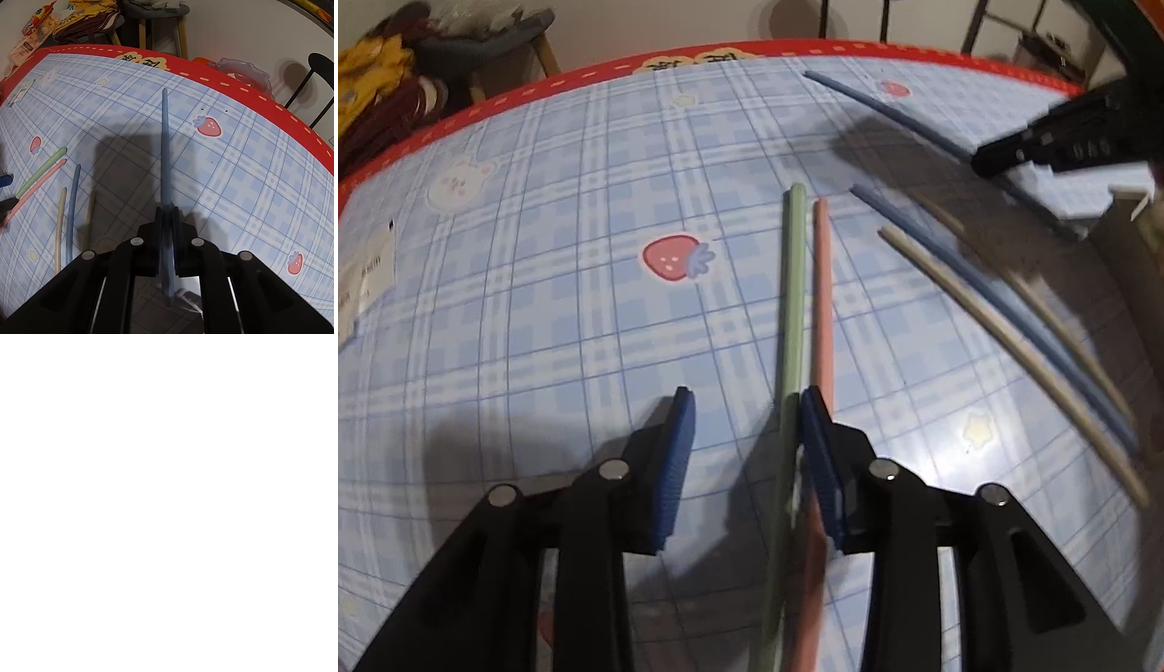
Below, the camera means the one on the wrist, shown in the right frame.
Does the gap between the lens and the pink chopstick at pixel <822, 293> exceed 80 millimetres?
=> Yes
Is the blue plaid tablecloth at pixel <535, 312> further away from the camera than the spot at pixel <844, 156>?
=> No
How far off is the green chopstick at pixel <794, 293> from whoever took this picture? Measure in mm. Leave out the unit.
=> 152
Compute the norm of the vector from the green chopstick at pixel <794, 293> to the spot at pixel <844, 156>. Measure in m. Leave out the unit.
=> 0.098
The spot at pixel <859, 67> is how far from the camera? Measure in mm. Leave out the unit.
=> 247
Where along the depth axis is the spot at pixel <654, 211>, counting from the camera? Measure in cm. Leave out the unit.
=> 16.9
